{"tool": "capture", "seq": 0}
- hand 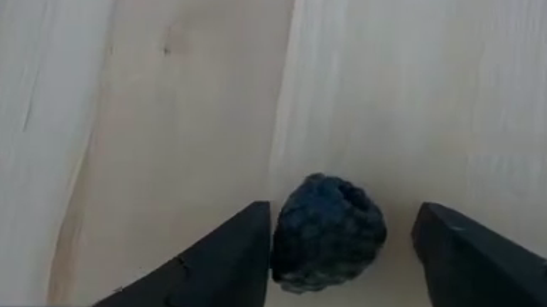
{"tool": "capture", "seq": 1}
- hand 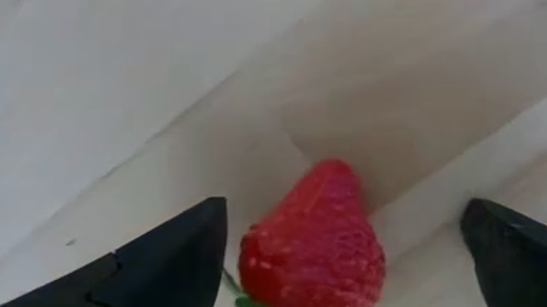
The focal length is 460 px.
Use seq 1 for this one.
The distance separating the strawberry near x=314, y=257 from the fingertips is 20 millimeters.
